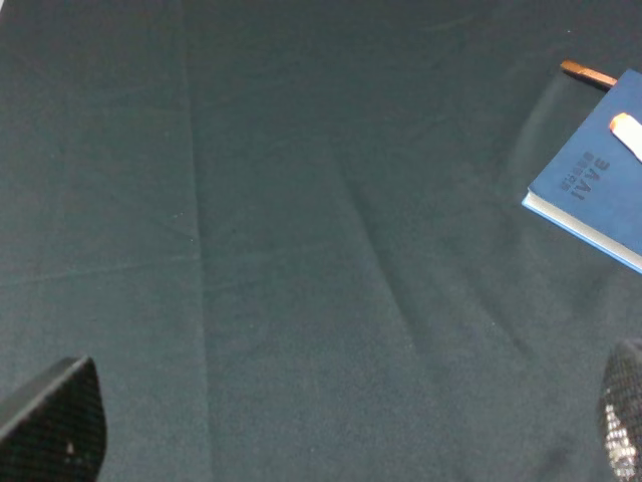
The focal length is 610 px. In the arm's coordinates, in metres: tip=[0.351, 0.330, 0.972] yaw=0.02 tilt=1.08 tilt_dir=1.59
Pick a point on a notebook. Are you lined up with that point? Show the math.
Notebook: pixel (602, 192)
Spot straight below the gripper: below the picture
Offset right in the picture ≈ 0.190 m
Offset up in the picture ≈ 0.237 m
Picture right, in the arm's axes = (cos(yaw), sin(yaw)) = (cos(0.02), sin(0.02)) = (1.000, 0.020)
Picture up, in the arm's axes = (-sin(yaw), cos(yaw)) = (-0.020, 1.000)
Move = offset right * picture right + offset up * picture up = 0.190 * (1.000, 0.020) + 0.237 * (-0.020, 1.000) = (0.185, 0.241) m
New position = tip + move = (0.351, 0.330) + (0.185, 0.241) = (0.536, 0.571) m
Distance to move = sqrt(0.185^2 + 0.241^2) = 0.304 m
Lined up (within 0.02 m)? 0.304 >= 0.02, so no
